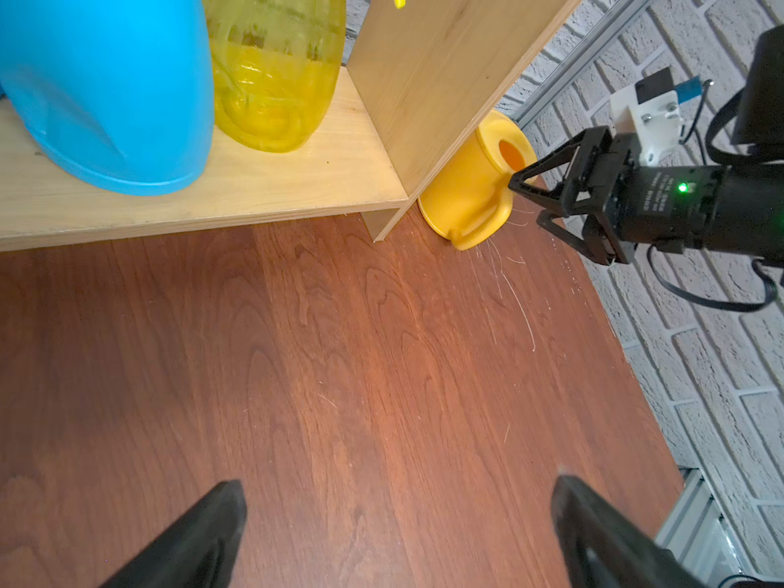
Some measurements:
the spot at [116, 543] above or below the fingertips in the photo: below
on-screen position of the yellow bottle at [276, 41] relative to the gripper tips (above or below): above
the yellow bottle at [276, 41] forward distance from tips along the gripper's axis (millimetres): 168
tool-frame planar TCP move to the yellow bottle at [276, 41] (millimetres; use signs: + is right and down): -71, -128
